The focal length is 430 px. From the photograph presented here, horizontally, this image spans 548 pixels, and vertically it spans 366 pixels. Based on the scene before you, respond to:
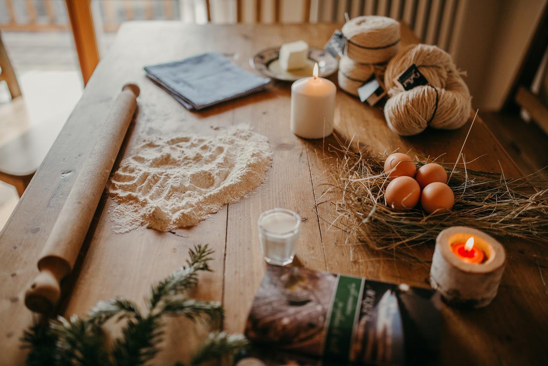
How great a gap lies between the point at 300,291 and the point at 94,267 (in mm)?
340

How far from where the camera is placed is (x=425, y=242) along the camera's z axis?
2.44 ft

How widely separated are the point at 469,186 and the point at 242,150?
476mm

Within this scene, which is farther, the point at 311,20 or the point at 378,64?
the point at 311,20

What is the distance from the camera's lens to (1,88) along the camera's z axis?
282 centimetres

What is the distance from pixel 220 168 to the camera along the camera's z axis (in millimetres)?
910

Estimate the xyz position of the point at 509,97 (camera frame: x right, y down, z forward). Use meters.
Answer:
(0.94, -0.34, 1.71)

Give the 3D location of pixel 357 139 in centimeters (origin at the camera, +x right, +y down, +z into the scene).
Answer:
(20, -10, 104)

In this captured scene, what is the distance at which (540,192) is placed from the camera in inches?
30.9

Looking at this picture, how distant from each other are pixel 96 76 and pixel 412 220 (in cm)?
102

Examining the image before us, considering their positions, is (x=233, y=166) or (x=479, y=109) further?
(x=479, y=109)

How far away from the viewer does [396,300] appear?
58 centimetres

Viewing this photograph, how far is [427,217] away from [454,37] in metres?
2.02

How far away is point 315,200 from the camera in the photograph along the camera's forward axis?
2.76 feet

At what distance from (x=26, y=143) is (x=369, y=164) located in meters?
1.12

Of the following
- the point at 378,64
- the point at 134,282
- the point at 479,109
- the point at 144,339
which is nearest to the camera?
the point at 144,339

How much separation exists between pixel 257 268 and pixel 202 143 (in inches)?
16.1

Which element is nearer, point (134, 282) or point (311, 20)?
point (134, 282)

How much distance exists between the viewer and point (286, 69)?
53.3 inches

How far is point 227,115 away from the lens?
3.73ft

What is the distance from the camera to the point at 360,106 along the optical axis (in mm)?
1190

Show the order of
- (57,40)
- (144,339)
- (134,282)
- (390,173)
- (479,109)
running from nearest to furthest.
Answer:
(144,339), (134,282), (390,173), (479,109), (57,40)

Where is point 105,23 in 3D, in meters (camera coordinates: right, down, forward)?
(-1.47, -1.39, 3.76)
